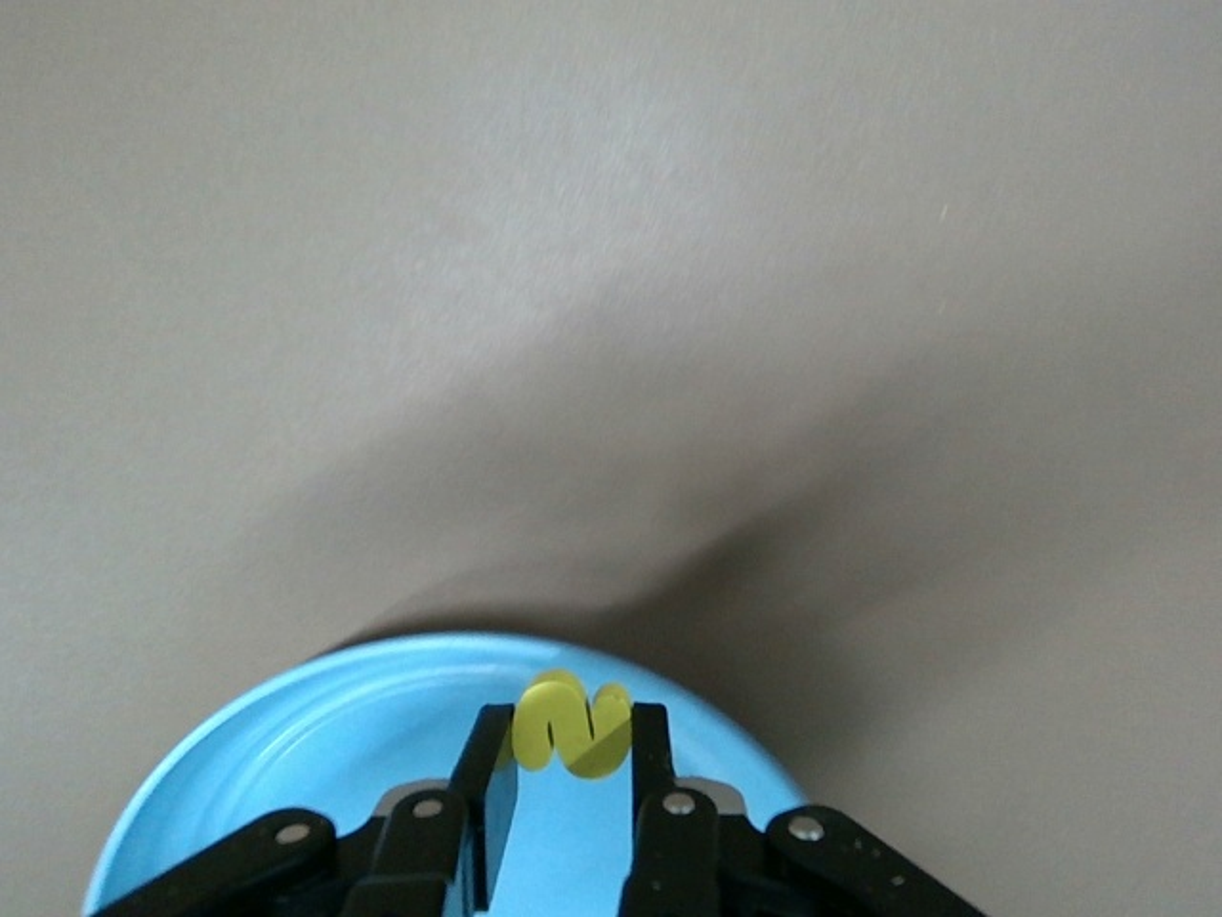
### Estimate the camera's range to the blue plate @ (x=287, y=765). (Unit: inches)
7.7 inches.

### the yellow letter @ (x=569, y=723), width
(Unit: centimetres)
2.4 centimetres.

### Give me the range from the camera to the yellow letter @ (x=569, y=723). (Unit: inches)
5.9 inches.

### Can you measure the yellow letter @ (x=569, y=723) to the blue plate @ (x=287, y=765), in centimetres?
9.5 centimetres.

